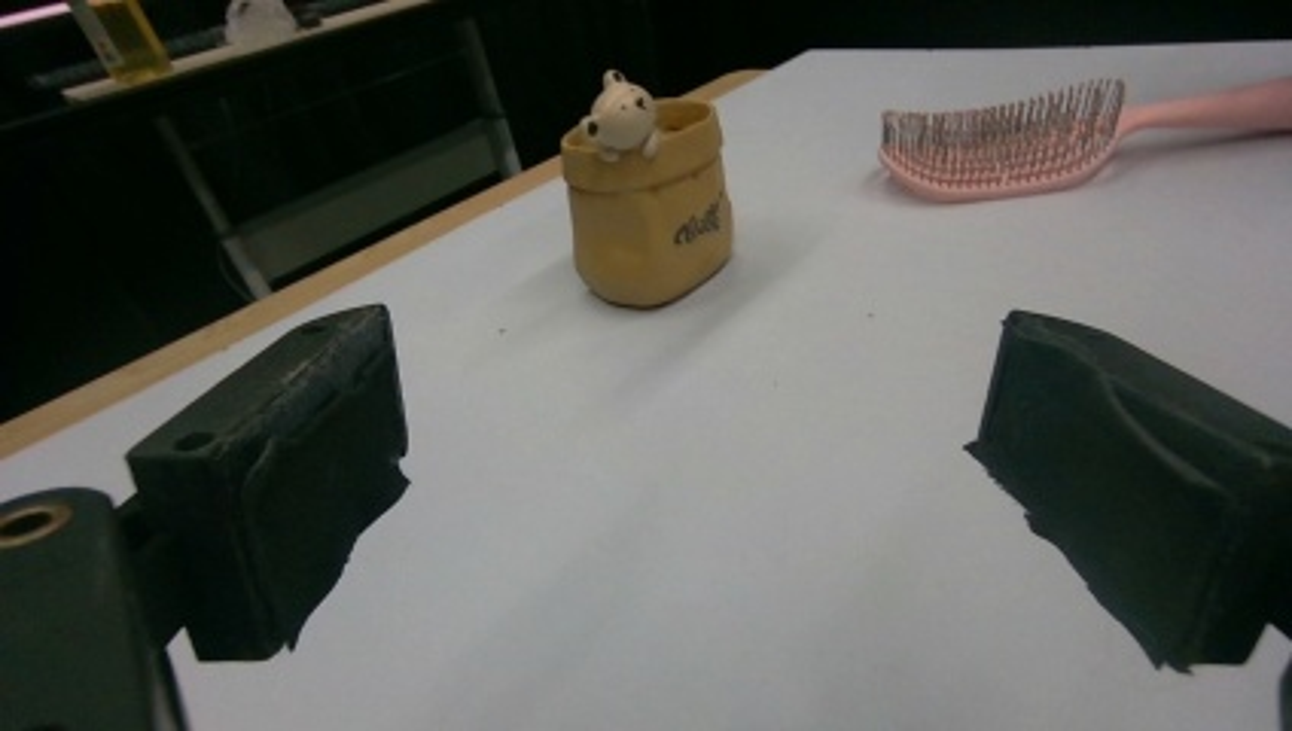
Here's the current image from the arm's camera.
How wide is the pot, for grasping purposes in centimeters?
7.4 cm
For the brush and the pot, whose distance to the camera is larger?
the brush
